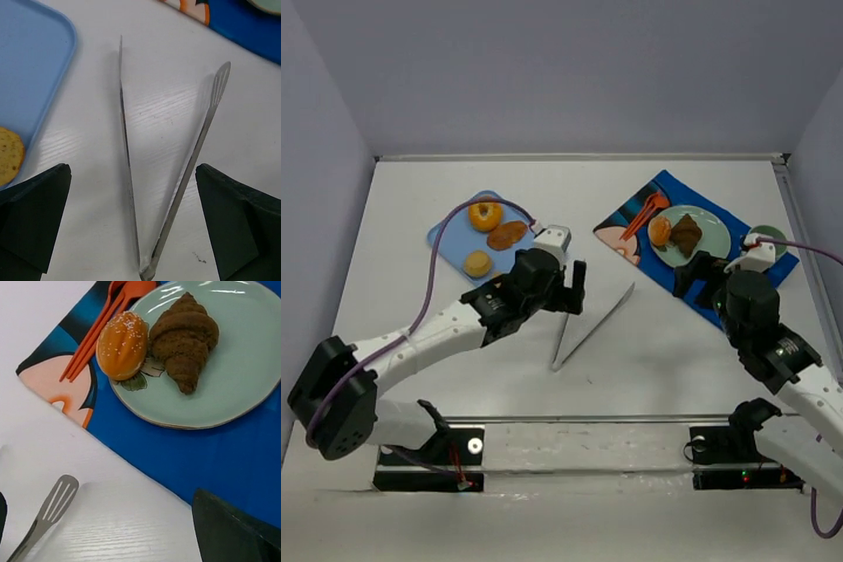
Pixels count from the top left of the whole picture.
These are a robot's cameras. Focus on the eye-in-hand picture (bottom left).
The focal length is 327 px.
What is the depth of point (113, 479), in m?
0.35
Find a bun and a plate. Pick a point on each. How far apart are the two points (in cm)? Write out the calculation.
Bun: pixel (123, 343), depth ≈ 33.8 cm
Plate: pixel (249, 348), depth ≈ 34.0 cm
Gap in the image plane ≈ 13.3 cm
Depth gap = 34.0 - 33.8 = 0.2 cm
Straight-line distance = sqrt(gap in the image plane^2 + depth gap^2) = sqrt(13.3^2 + 0.2^2) = 13.3 cm
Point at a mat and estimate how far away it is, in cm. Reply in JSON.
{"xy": [240, 471], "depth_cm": 31.0}
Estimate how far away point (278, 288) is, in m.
0.36
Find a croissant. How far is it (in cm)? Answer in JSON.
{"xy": [182, 336], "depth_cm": 32.6}
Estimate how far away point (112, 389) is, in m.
0.39
